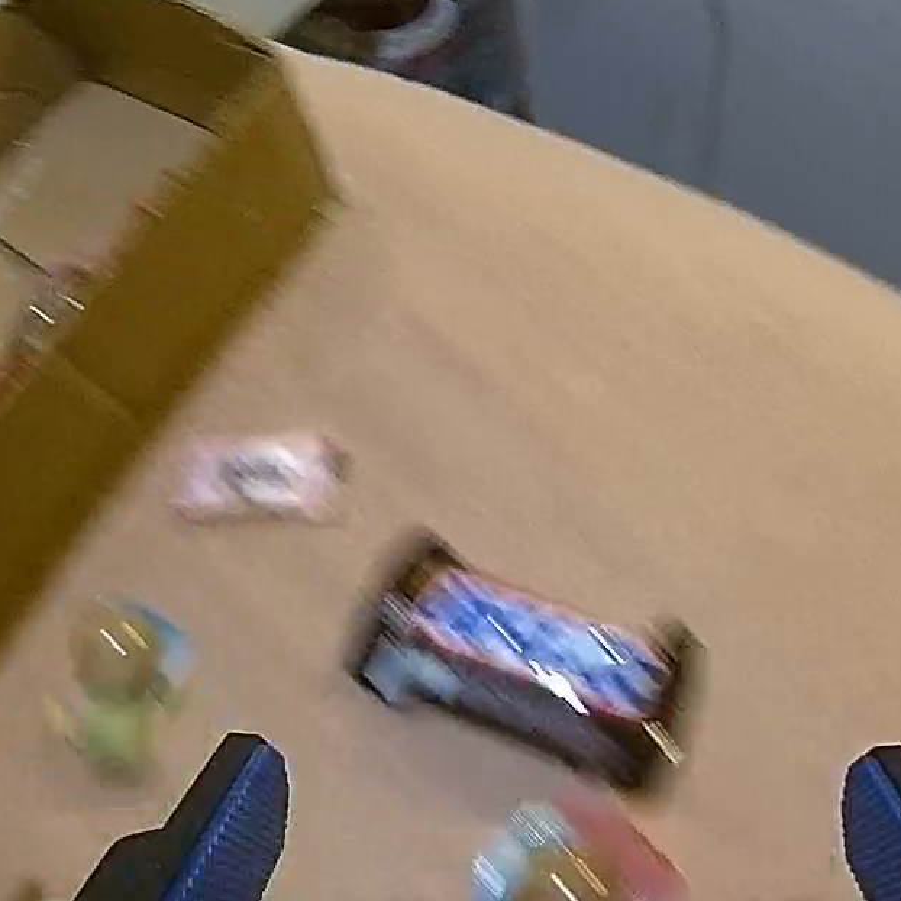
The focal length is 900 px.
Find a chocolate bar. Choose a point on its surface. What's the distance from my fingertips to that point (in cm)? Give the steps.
Where the fingertips would meet: pixel (563, 766), depth ≈ 12.9 cm
Chocolate bar: pixel (525, 674), depth ≈ 19.8 cm
Ahead = object depth − fingertip depth = 19.8 − 12.9 = 6.9 cm
Right of the fingertips ≈ -0.8 cm
Down from the fingertips ≈ -0.2 cm
Straight-line distance = √(ahead² + right² + down²) = √(6.9² + (-0.8)² + (-0.2)²) = 6.9 cm
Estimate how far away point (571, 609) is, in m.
0.221
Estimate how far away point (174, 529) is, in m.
0.238
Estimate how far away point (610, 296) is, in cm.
24.9
